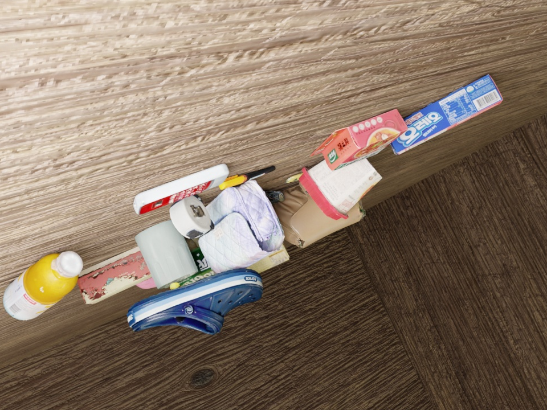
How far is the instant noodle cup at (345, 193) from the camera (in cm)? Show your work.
Edge pixels: (316, 205), (367, 159)
Real size ≈ 13.2 cm
Size in pixels = √((367 - 316)² + (205 - 159)²) = 69 px
Focal length ≈ 520 px
Distance from the camera = focal length × real size / size in pixels = 520 × 13.2 / 69 = 99.5 cm
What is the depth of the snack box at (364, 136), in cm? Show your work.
Edge pixels: (311, 155), (404, 121)
Real size ≈ 17.0 cm
Size in pixels = √((404 - 311)² + (155 - 121)²) = 99 px
Distance from the camera = focal length × real size / size in pixels = 520 × 17.0 / 99 = 89.3 cm
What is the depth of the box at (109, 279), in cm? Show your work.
Edge pixels: (80, 290), (144, 262)
Real size ≈ 14.3 cm
Size in pixels = √((144 - 80)² + (290 - 262)²) = 70 px
Distance from the camera = focal length × real size / size in pixels = 520 × 14.3 / 70 = 106.2 cm
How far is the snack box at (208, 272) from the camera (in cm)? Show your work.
Edge pixels: (182, 280), (284, 262)
Real size ≈ 21.6 cm
Size in pixels = √((284 - 182)² + (280 - 262)²) = 104 px
Distance from the camera = focal length × real size / size in pixels = 520 × 21.6 / 104 = 108.0 cm
